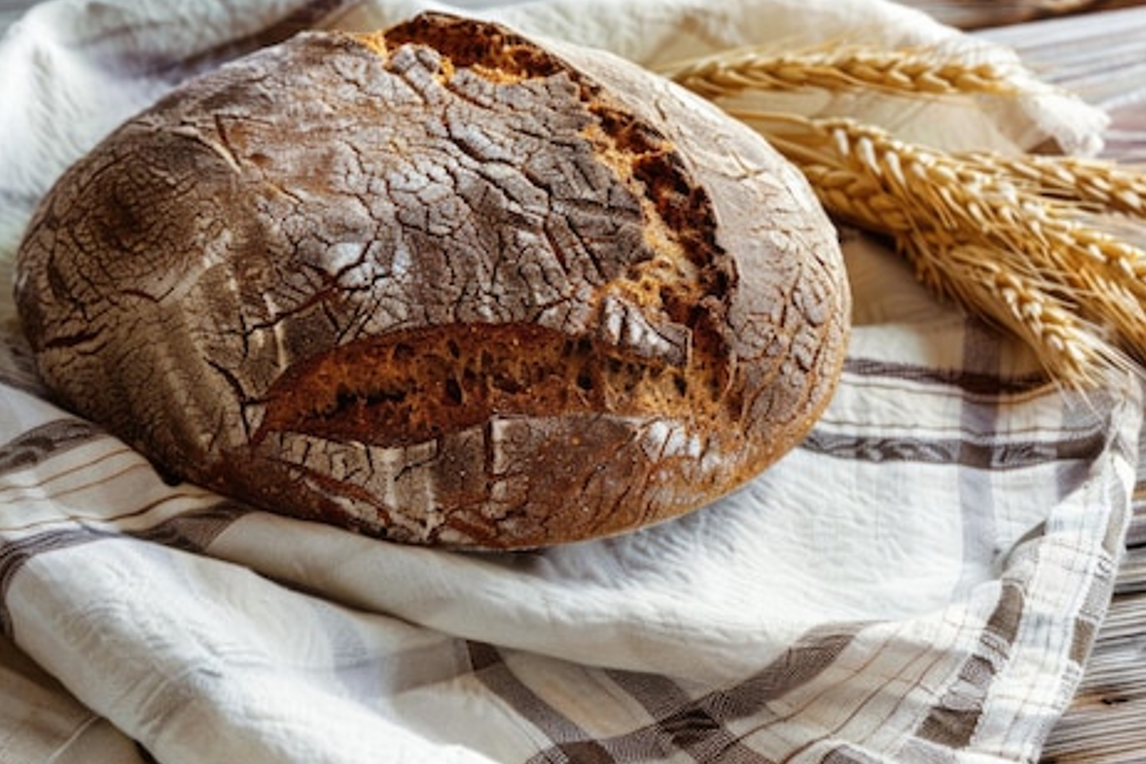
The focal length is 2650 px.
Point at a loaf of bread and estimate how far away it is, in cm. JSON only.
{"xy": [440, 291], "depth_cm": 74.6}
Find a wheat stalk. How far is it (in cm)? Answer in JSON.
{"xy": [839, 70], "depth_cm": 92.9}
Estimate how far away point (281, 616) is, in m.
0.726
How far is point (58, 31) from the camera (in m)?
0.945
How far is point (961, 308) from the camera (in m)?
0.884
